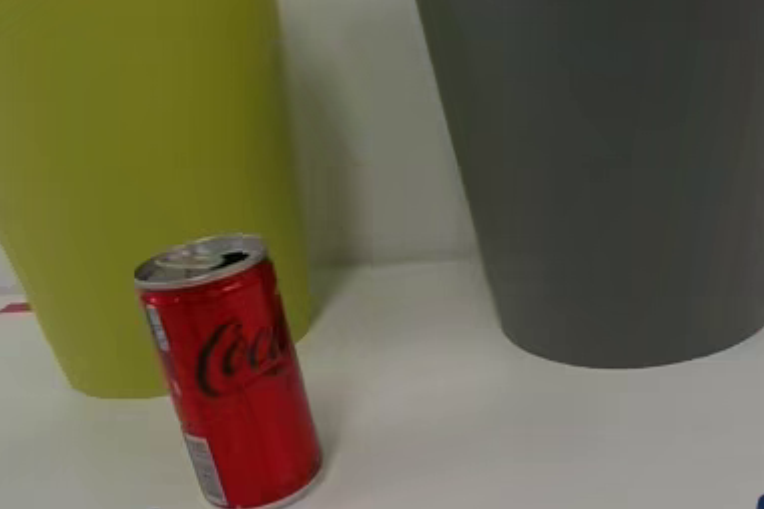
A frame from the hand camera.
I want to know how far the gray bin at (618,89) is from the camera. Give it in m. Roughly 0.332 metres from the viewpoint.
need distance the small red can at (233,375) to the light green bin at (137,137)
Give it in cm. Close to 15.4 centimetres.
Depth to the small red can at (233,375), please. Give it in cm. Estimated at 29.6 centimetres.
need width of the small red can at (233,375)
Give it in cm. Something like 4.8 centimetres.
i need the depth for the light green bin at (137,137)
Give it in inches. That's 15.0 inches.
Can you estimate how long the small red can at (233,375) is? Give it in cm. It's about 11.2 centimetres long.
